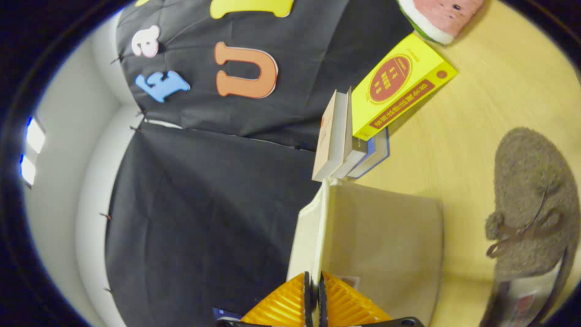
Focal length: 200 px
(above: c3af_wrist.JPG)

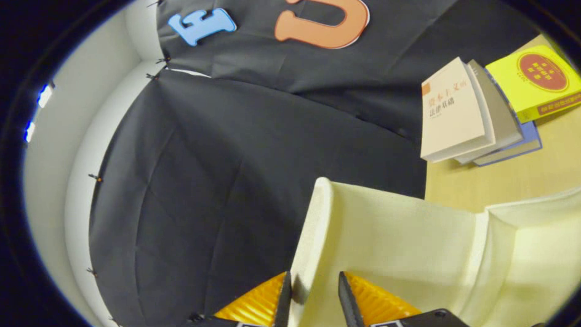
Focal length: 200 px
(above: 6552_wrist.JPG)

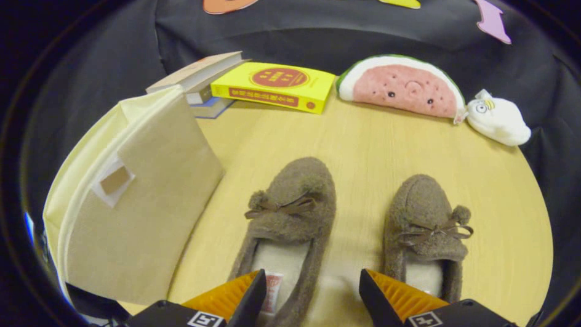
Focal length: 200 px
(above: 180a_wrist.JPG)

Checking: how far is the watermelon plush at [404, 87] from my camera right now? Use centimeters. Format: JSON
{"value_cm": 33.6}
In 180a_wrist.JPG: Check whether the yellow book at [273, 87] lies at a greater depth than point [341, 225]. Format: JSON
{"value": true}
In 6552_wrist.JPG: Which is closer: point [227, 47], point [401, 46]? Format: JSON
{"value": "point [401, 46]"}
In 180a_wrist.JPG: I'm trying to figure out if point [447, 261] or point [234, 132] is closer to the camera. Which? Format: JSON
{"value": "point [447, 261]"}
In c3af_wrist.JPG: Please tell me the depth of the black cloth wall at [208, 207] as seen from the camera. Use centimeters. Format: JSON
{"value_cm": 107.9}
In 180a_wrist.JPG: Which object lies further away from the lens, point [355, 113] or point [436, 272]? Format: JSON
{"value": "point [355, 113]"}
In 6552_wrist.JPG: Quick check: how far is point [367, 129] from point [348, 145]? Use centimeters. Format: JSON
{"value_cm": 12.8}
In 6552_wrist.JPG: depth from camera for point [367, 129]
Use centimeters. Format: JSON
{"value_cm": 83.9}
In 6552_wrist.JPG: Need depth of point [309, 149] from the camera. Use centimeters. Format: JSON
{"value_cm": 85.6}
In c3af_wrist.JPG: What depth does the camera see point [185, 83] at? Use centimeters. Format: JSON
{"value_cm": 88.7}
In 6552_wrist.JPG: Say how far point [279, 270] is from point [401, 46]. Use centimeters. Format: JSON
{"value_cm": 112.2}
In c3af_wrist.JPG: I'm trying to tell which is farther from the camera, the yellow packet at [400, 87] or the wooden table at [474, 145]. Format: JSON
{"value": "yellow packet"}
